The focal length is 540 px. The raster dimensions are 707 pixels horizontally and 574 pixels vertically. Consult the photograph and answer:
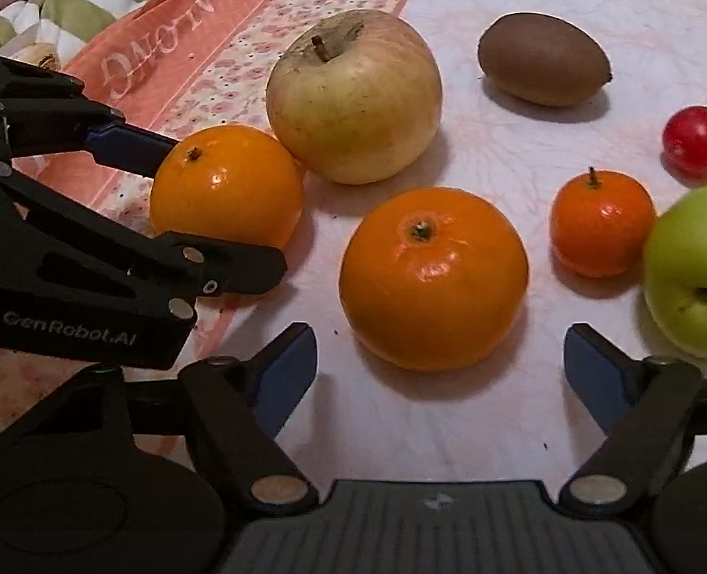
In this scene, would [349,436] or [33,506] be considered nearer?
[33,506]

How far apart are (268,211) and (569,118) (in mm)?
145

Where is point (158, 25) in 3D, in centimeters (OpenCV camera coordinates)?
(-14.0, -17.2, 32.4)

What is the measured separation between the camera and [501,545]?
52 millimetres

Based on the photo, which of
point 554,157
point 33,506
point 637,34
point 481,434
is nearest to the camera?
point 33,506

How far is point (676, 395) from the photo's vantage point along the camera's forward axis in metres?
0.077

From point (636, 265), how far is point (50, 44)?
878mm

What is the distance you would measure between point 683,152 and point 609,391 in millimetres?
139

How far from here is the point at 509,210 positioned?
8.11 inches

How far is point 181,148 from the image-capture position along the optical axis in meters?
0.193

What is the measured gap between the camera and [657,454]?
0.063m

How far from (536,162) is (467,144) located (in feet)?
0.108

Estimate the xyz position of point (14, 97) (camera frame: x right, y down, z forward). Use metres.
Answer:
(-0.130, -0.063, 0.165)

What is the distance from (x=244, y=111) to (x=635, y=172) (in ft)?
0.657

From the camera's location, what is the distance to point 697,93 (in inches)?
8.67

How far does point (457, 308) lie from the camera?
0.148 m

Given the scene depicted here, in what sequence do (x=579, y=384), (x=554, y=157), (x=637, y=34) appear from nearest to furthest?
(x=579, y=384), (x=554, y=157), (x=637, y=34)

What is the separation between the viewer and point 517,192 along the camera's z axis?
0.210m

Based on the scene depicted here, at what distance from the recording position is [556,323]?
17.5 cm

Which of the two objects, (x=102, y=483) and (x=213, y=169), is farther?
(x=213, y=169)

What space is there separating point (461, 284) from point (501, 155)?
0.329 feet

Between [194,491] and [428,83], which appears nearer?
[194,491]

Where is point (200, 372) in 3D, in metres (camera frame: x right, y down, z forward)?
(-0.028, 0.016, 0.097)
